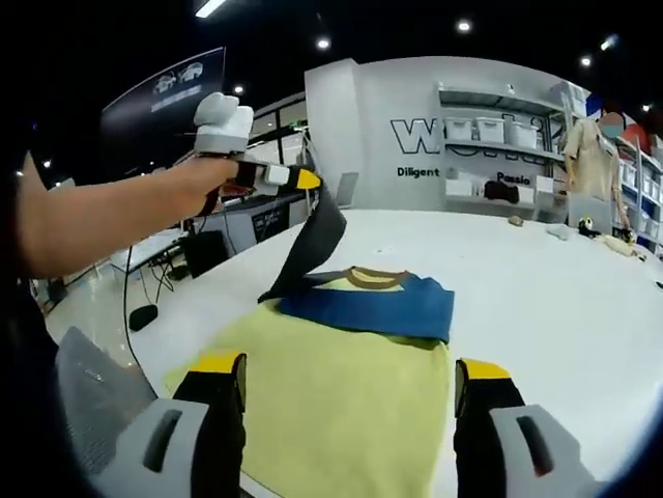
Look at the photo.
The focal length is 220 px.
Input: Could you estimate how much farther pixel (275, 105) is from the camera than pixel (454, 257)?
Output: 256.0 cm
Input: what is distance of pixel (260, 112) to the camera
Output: 324.6 cm
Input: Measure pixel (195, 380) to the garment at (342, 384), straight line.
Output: 19.9 cm
